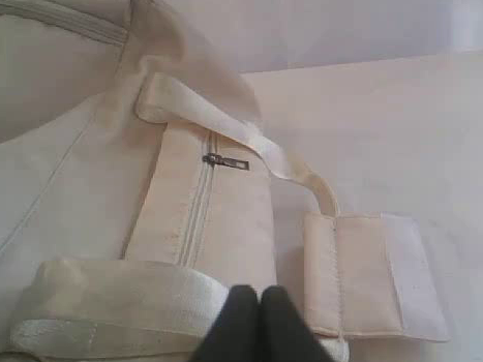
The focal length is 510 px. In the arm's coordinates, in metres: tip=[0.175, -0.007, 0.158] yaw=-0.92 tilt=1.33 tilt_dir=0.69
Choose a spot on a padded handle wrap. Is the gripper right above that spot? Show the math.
Padded handle wrap: pixel (368, 274)
Where the gripper would land: below the picture
Gap right in the picture: about 0.058 m
Gap up in the picture: about 0.174 m
Picture right, in the arm's axes = (cos(yaw), sin(yaw)) = (cos(-0.92), sin(-0.92)) = (0.606, -0.796)
Picture up, in the arm's axes = (-sin(yaw), cos(yaw)) = (0.796, 0.606)
Move = gap right * picture right + gap up * picture up = 0.058 * (0.606, -0.796) + 0.174 * (0.796, 0.606) = (0.174, 0.059) m
Target = tip + move = (0.175, -0.007) + (0.174, 0.059) = (0.349, 0.052) m
Distance to move = sqrt(0.174^2 + 0.059^2) = 0.184 m
Lined up (within 0.02 m)? 0.184 >= 0.02, so no
